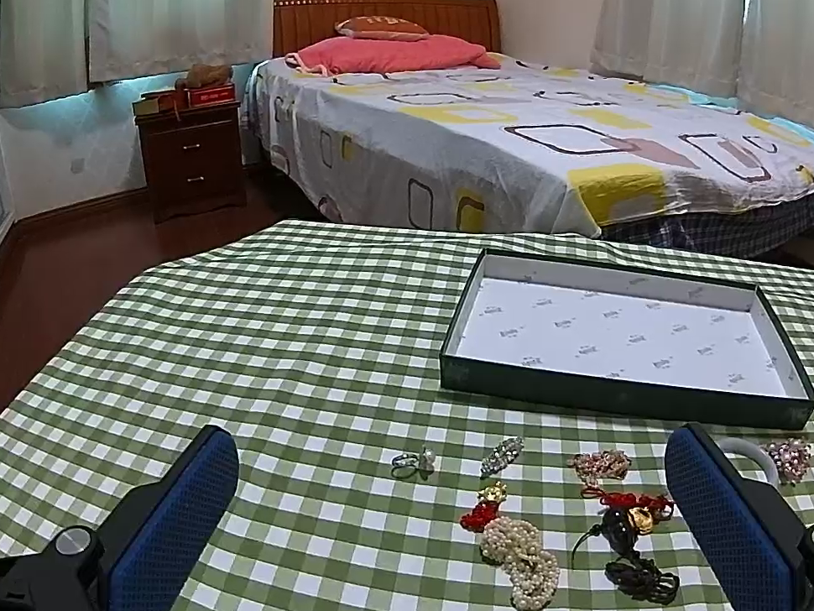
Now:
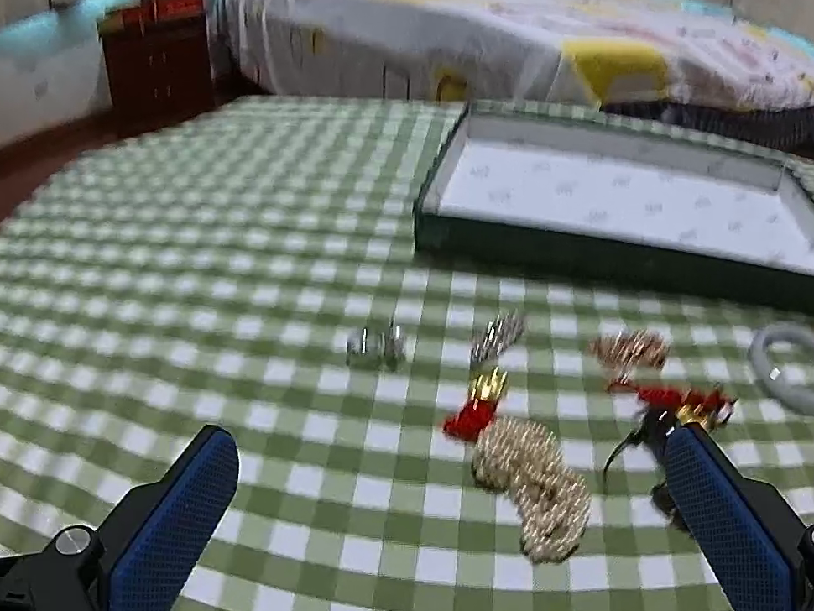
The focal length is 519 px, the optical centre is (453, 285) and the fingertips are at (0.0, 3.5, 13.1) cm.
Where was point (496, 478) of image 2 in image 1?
[495, 557]
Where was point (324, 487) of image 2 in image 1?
[378, 561]
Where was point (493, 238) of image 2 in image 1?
[502, 377]
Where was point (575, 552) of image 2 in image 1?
[547, 605]
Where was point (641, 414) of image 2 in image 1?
[603, 512]
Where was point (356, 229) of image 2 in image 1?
[394, 363]
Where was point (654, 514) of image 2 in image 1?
[606, 581]
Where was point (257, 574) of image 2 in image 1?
out of view
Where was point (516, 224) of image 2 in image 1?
[521, 365]
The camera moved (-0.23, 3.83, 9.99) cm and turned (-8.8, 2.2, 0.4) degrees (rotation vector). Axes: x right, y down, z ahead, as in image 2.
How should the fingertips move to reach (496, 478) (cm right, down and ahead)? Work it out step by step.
Match in image 1: (495, 557)
Lens distortion: too large to triangulate
Estimated depth ≈ 20.0 cm
Right of the camera ≈ 1.7 cm
Down from the camera ≈ 7.9 cm
Offset = (right, down, depth) - fingertips = (1.7, 7.9, 20.0) - (0.0, 3.5, 13.1) = (1.7, 4.4, 6.9) cm
Is that point where the fingertips would close? no
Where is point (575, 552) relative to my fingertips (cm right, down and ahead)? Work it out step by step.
Match in image 1: (547, 605)
Lens distortion: too large to triangulate
Estimated depth ≈ 17.8 cm
Right of the camera ≈ 4.7 cm
Down from the camera ≈ 10.4 cm
Offset = (right, down, depth) - fingertips = (4.7, 10.4, 17.8) - (0.0, 3.5, 13.1) = (4.7, 6.9, 4.7) cm
Is that point where the fingertips would close? no
